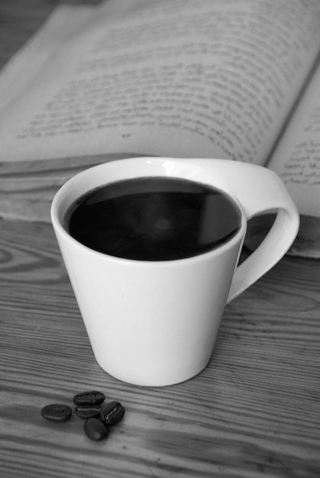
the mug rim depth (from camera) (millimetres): 395
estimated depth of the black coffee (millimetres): 376
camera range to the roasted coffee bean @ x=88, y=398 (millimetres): 378
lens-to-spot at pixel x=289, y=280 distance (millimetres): 448
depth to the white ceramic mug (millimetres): 350
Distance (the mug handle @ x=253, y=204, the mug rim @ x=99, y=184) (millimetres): 64
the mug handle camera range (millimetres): 377
